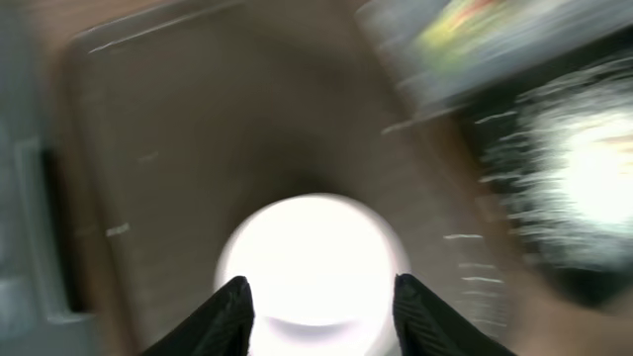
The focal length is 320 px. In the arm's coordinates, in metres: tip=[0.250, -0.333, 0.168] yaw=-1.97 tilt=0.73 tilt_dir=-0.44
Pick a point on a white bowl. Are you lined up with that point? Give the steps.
White bowl: pixel (312, 258)
Spot straight below the gripper: (309, 277)
Offset right in the picture ≈ 0.002 m
Offset up in the picture ≈ 0.015 m
Picture right, in the arm's axes = (cos(yaw), sin(yaw)) = (cos(-1.97), sin(-1.97)) = (-0.389, -0.921)
Picture up, in the arm's axes = (-sin(yaw), cos(yaw)) = (0.921, -0.389)
Move = offset right · picture right + offset up · picture up = 0.002 · (-0.389, -0.921) + 0.015 · (0.921, -0.389) = (0.013, -0.008) m
Goal = tip + move = (0.250, -0.333) + (0.013, -0.008) = (0.263, -0.341) m
Distance to move = √(0.013² + (-0.008)²) = 0.015 m
Lined up (within 0.02 m)? 0.015 < 0.02, so yes
